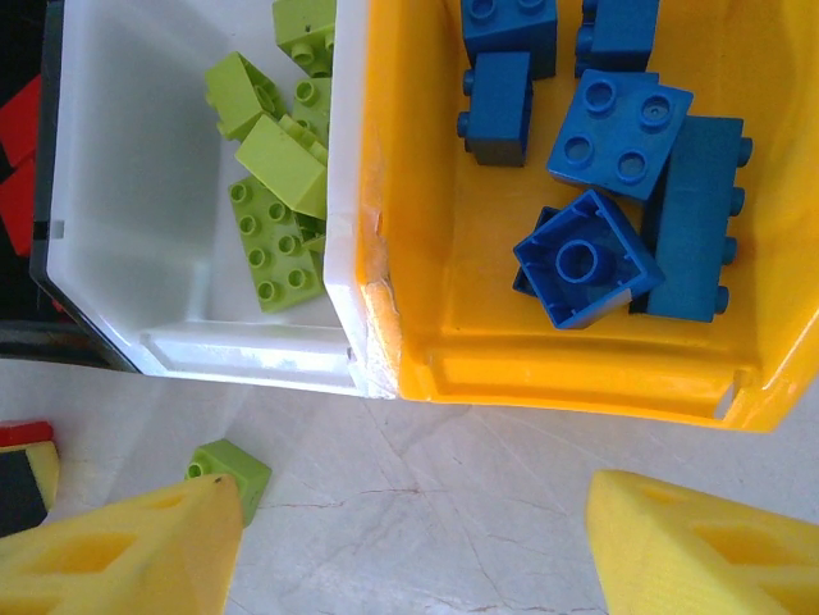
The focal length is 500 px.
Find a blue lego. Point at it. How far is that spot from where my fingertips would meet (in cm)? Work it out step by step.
Where the fingertips would meet: pixel (411, 499), depth ≈ 9.3 cm
Blue lego: pixel (586, 263), depth ≈ 16.4 cm
Ahead = object depth - fingertip depth = 16.4 - 9.3 = 7.1 cm
Right of the fingertips ≈ 5.8 cm
Down from the fingertips ≈ -5.0 cm
Straight-line distance = sqrt(ahead^2 + right^2 + down^2) = sqrt(7.1^2 + 5.8^2 + (-5.0)^2) = 10.4 cm
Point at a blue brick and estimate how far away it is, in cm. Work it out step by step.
Pixel: (623, 121)
Edges: (568, 110), (670, 152)
Apparent size = sqrt((670 - 568)^2 + (152 - 110)^2) = 110 px
Physical size ≈ 3.2 cm
Depth = focal length * physical size / apparent size = 500 * 3.2 / 110 = 14.5 cm
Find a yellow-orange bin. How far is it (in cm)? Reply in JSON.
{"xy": [444, 218], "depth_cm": 19.5}
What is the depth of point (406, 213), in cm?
15.2
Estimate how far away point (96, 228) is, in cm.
18.6
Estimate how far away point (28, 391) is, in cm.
29.0
